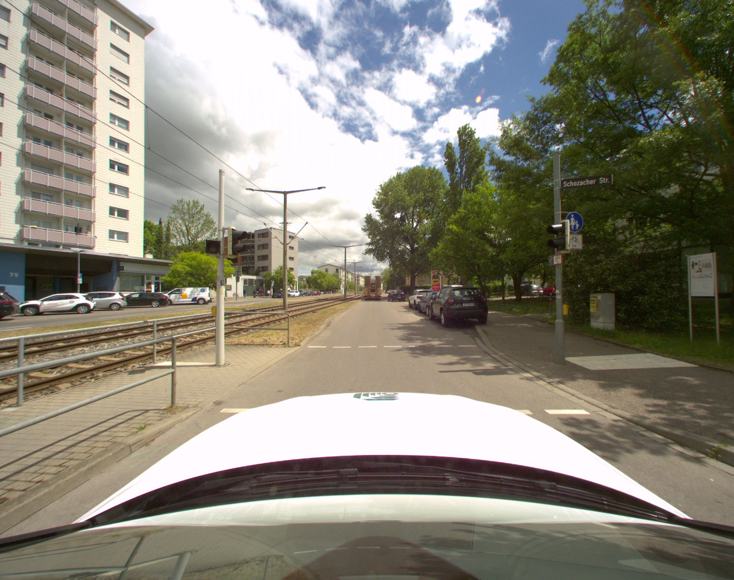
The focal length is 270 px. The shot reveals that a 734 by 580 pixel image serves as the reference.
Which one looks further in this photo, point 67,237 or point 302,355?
point 67,237

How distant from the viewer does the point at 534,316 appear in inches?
519

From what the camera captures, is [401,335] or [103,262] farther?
[103,262]

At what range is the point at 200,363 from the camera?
19.0 feet

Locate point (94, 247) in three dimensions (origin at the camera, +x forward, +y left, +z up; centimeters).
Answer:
(3082, 3121, 454)

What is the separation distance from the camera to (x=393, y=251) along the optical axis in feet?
138

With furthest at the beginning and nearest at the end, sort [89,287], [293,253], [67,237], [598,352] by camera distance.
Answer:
[293,253]
[89,287]
[67,237]
[598,352]

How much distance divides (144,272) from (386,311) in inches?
1251

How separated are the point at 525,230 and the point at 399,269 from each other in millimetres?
34743

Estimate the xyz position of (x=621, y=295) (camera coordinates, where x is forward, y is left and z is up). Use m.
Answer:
(8.68, -7.88, -0.21)

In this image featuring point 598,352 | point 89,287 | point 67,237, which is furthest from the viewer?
point 89,287

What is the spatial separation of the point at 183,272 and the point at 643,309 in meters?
36.0

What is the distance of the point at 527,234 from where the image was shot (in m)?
10.2

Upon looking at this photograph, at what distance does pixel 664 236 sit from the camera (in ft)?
22.5

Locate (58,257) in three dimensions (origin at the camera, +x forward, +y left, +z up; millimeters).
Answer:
(26388, 30171, 2956)

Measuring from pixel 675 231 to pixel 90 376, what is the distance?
13.6 metres

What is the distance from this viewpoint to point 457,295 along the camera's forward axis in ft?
36.2

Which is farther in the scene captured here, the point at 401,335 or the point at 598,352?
the point at 401,335

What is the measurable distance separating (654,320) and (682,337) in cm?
122

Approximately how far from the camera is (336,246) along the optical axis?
52.1 m

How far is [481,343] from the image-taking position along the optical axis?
25.7ft

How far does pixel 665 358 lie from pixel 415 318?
9.83 metres

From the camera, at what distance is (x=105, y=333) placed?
10792 mm
